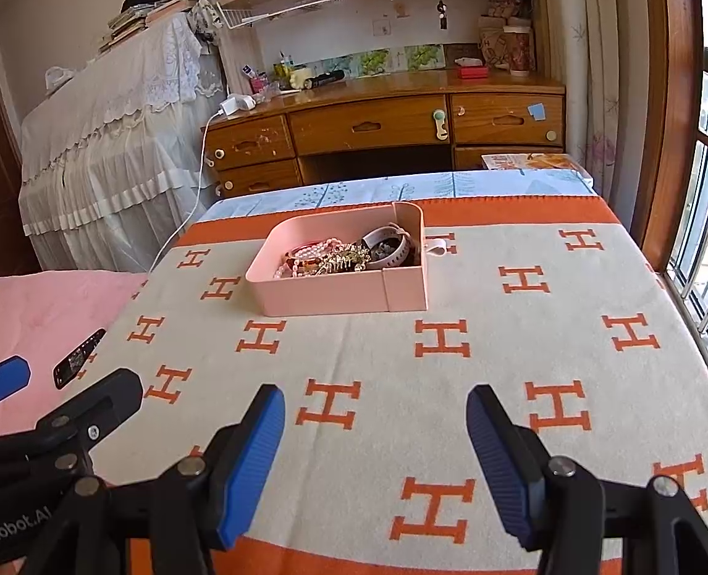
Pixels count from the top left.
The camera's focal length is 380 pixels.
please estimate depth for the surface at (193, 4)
The surface at (193, 4) sits about 105.7 cm away.

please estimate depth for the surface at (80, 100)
The surface at (80, 100) sits about 128.9 cm away.

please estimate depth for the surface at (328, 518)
The surface at (328, 518) sits about 21.0 cm away.

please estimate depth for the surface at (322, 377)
The surface at (322, 377) sits about 30.7 cm away.

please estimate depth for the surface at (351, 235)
The surface at (351, 235) sits about 45.1 cm away.

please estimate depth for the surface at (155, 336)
The surface at (155, 336) sits about 39.9 cm away.

